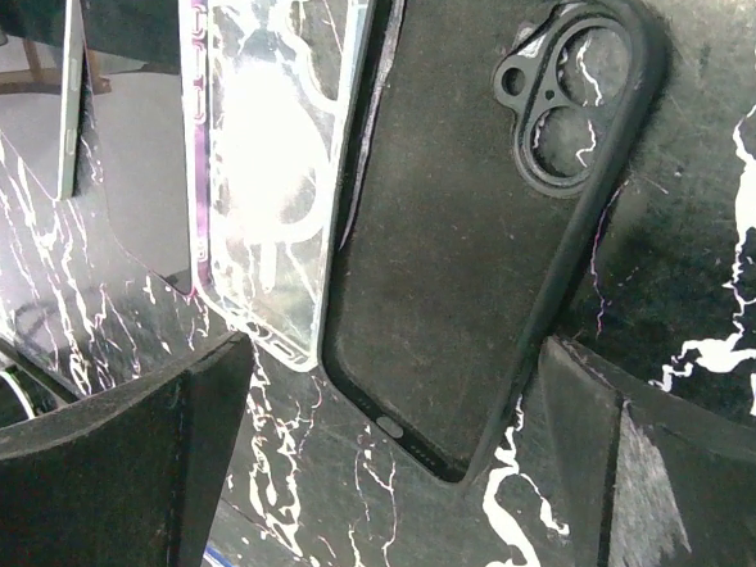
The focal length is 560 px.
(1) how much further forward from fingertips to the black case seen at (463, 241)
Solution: 3.0 cm from the fingertips.
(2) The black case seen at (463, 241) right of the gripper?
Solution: yes
